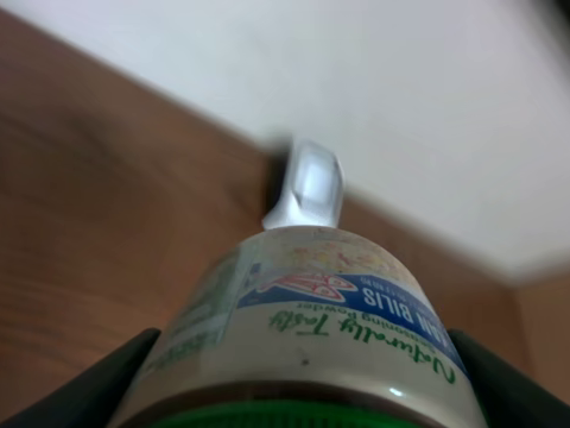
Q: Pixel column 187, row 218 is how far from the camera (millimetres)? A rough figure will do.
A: 478 millimeters
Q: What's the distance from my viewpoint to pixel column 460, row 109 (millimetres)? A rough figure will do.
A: 527 millimeters
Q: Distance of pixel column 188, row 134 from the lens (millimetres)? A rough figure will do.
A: 531 millimeters
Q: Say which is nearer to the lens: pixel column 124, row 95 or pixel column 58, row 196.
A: pixel column 58, row 196
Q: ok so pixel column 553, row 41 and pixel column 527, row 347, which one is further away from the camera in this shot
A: pixel column 527, row 347
